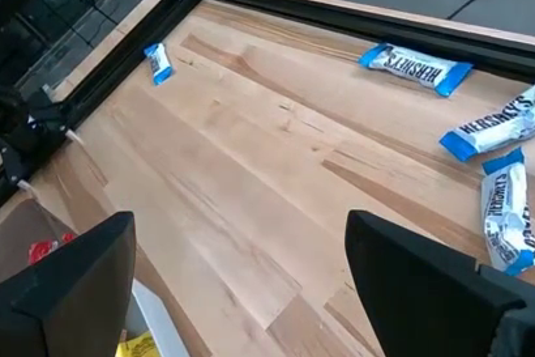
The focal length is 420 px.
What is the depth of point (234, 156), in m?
0.449
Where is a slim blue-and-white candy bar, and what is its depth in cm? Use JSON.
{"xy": [437, 72], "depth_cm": 35.9}
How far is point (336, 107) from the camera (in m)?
0.409
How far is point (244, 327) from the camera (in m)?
0.333
